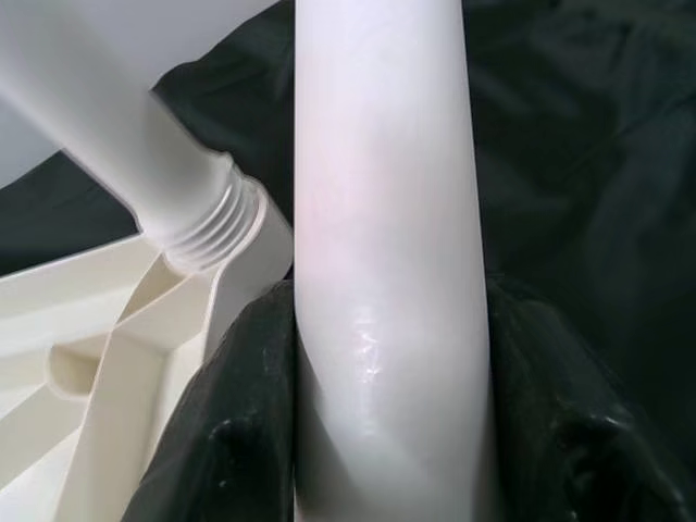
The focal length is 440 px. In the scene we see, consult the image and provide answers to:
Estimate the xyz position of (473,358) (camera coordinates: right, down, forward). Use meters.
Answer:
(0.020, 0.016, 0.069)

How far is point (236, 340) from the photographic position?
0.226 feet

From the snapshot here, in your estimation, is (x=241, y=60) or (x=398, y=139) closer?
(x=398, y=139)

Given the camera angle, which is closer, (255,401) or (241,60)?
(255,401)

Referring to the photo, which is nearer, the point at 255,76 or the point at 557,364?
the point at 557,364

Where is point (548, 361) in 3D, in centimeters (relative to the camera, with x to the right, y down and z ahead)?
(2.8, 1.5, 6.0)

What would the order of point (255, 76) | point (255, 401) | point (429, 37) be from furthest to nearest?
1. point (255, 76)
2. point (429, 37)
3. point (255, 401)

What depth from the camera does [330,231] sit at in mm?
74

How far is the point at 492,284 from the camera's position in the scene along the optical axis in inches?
3.19

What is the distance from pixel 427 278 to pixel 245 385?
0.03 metres

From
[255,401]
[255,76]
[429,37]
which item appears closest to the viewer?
[255,401]

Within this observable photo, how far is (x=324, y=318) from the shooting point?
7.0 centimetres

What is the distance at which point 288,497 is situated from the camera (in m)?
0.07

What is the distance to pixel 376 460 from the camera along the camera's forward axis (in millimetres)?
63

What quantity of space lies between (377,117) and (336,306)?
34 mm

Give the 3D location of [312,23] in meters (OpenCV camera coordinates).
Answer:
(-0.007, -0.047, 0.088)

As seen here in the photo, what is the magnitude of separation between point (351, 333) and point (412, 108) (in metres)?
0.04

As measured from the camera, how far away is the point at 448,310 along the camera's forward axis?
0.225 feet

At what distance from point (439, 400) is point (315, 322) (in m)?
0.02

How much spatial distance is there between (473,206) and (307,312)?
35 mm

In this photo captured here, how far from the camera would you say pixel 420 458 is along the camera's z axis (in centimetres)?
6.3

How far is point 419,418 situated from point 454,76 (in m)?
0.06

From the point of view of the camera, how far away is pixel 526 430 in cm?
6.0
